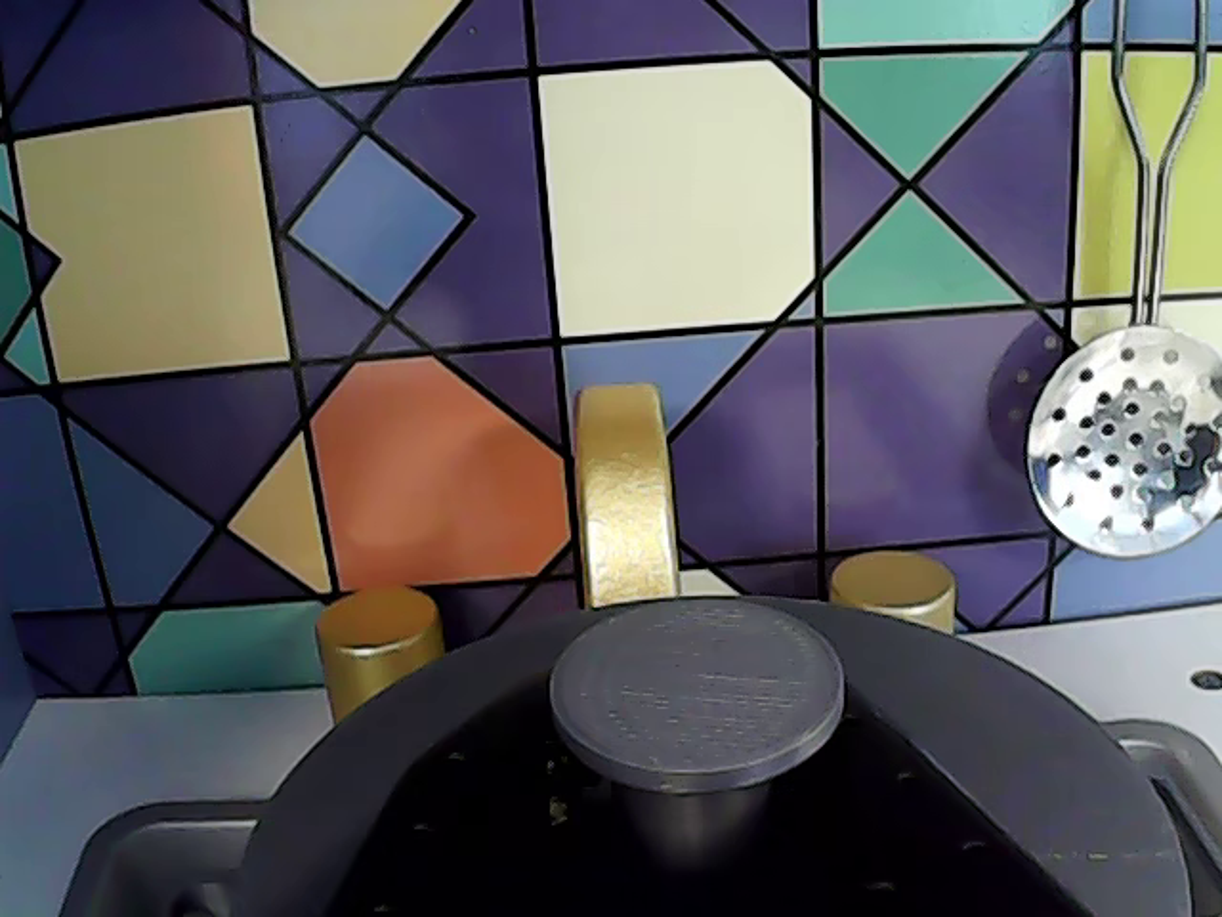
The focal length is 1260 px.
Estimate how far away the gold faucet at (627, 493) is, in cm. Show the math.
Physical span: about 1.8 cm
Opposite edges: (577, 498), (672, 490)
Span in the image = sqrt((672 - 577)^2 + (498 - 490)^2) = 95 px
Depth = focal length * physical span / span in the image = 1260 * 1.8 / 95 = 23.9 cm
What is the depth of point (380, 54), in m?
0.259
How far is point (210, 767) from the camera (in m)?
0.294
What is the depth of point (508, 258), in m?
0.279
